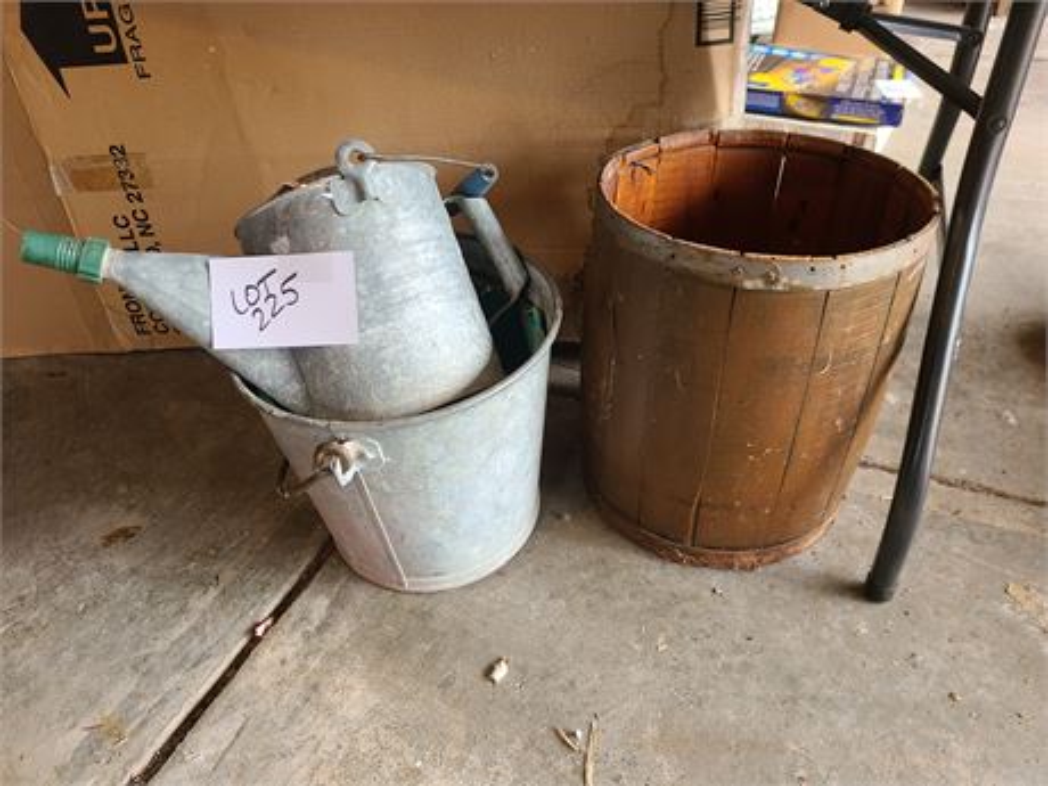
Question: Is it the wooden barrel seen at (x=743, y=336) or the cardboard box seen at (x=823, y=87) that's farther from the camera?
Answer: the cardboard box

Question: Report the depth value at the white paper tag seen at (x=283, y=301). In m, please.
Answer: 1.161 m

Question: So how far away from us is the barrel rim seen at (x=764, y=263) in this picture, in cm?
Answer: 114.3 cm

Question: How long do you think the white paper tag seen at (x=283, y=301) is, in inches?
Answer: 5.4 in

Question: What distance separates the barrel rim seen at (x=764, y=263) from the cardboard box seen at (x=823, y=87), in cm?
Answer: 60.2 cm

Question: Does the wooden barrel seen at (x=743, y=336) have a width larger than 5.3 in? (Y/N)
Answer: Y

